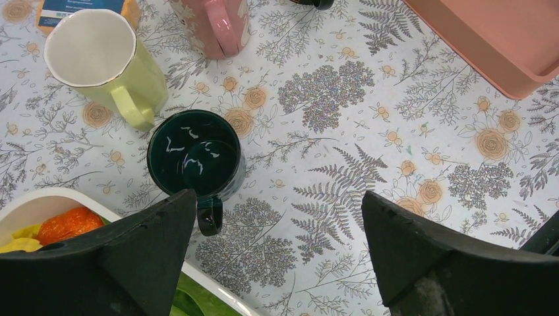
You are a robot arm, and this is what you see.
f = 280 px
1. The light green mug at (99, 60) — how wide is it in reality in centimeters? Tell me briefly.
7.6 cm or so.
2. How far do you reckon the pink mug at (214, 19) is from the light green mug at (99, 60) in centimeters? Tell me briefly.
Somewhere around 12.8 cm.
